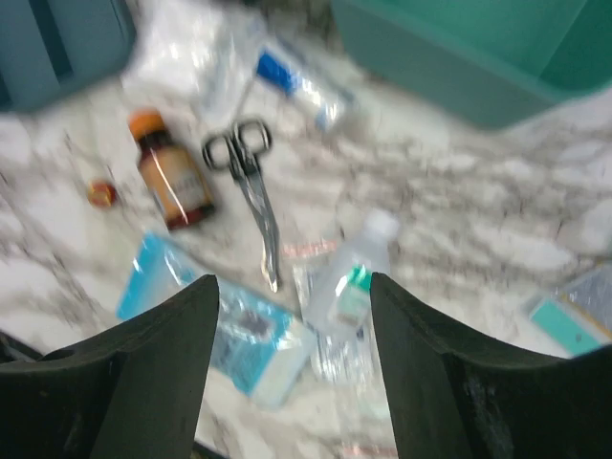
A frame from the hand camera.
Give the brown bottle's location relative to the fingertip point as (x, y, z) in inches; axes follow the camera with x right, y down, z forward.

-3.9, -2.4, 5.7

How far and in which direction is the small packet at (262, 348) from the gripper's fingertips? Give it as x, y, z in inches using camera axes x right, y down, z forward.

-1.3, 3.2, 6.8

